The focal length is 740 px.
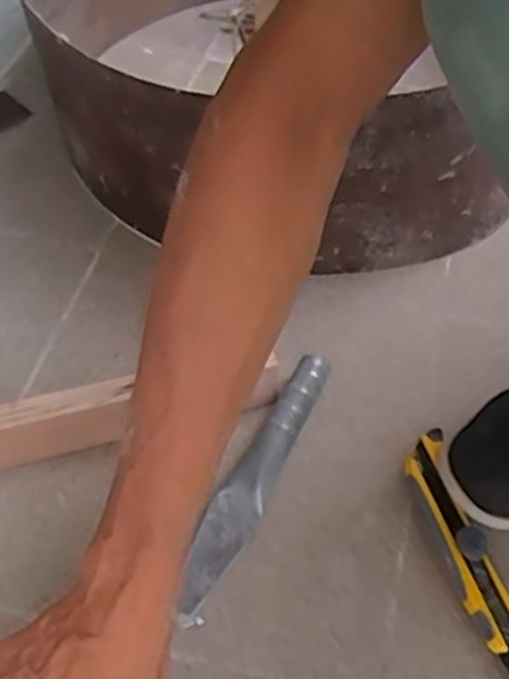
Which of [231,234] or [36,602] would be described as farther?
[36,602]

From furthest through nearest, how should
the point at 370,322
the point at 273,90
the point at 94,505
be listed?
the point at 370,322
the point at 94,505
the point at 273,90

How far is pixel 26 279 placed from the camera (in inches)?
25.53

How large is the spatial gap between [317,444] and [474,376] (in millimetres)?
136

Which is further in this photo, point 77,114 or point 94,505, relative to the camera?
point 77,114

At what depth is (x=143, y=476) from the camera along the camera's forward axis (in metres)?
0.346

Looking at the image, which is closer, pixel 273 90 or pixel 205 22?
pixel 273 90

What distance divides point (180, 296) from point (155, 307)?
0.016 m

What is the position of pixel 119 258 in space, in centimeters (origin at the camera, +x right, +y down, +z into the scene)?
(-11.9, -7.3, 66.1)

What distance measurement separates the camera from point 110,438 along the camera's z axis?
1.766 ft

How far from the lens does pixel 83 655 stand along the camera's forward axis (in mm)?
352

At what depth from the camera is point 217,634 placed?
0.478 m

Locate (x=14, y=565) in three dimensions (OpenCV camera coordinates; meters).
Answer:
(-0.159, 0.151, 0.510)

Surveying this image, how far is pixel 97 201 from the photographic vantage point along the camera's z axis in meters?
0.699

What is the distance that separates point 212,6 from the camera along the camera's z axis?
34.56 inches

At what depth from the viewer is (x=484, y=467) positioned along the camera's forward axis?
50.0 centimetres

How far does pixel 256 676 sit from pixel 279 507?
107 millimetres

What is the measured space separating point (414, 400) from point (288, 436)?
0.106m

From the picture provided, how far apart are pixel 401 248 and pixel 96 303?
261 mm

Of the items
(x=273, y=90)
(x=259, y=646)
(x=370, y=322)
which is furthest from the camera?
(x=370, y=322)

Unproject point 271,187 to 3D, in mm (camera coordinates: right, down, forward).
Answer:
(8, -67, 326)

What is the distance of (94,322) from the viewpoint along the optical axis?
2.038ft

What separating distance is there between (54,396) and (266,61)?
0.297 m
